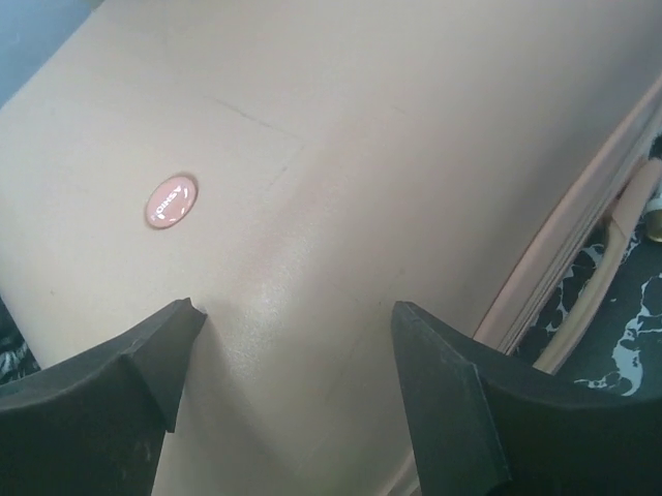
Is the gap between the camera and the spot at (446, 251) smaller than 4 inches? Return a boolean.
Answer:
False
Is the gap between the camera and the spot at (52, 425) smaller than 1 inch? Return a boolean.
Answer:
False
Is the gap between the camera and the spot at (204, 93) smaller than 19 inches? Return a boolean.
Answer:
True
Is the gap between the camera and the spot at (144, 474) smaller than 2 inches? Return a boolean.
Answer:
False
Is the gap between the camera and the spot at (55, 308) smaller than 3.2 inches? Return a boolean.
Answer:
False
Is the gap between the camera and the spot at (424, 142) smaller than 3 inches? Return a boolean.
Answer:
False
